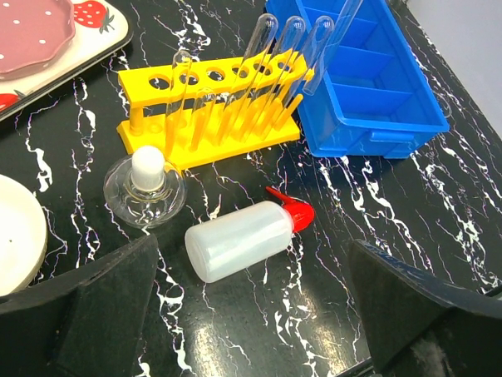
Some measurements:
The image puts the white bowl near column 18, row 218 at a depth of 281 mm.
I need to move sideways to line up with the red cap, and the move is 49 mm to the right.
Lining my fingers up with the white bowl takes a sideways move of 209 mm to the left.
To line up with the bottle near column 225, row 245, the gripper must shift left.
Ignoring sideways offset, the bottle near column 225, row 245 is ahead of the fingertips along the gripper's pointing direction by 89 mm.
The gripper's remaining advance to be level with the test tube near column 175, row 114 is 194 mm.
